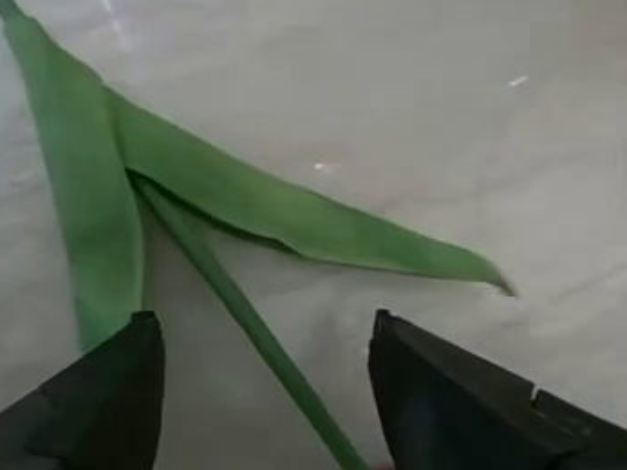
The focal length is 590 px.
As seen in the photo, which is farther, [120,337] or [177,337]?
[177,337]

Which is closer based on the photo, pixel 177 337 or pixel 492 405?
pixel 492 405

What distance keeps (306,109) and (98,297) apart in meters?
0.064

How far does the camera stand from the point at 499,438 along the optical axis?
0.070 meters

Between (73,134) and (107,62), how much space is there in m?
0.021

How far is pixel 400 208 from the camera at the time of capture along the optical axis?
13.9 centimetres

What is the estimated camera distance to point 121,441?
0.072 m

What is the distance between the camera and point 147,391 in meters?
0.086

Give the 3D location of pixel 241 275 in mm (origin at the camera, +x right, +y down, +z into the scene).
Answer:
(-16, 9, 128)

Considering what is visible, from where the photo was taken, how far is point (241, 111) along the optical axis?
13.6 cm

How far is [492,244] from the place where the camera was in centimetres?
14.2

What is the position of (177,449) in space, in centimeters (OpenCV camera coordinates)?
(-2.9, 4.5, 12.0)

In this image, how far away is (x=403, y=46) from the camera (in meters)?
0.146

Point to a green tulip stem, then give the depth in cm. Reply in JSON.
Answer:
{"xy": [253, 329], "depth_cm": 12.7}

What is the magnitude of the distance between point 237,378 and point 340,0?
9.3 centimetres

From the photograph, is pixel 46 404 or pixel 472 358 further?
pixel 472 358

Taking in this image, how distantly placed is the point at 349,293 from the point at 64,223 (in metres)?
0.065

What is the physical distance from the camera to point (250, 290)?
0.128 meters
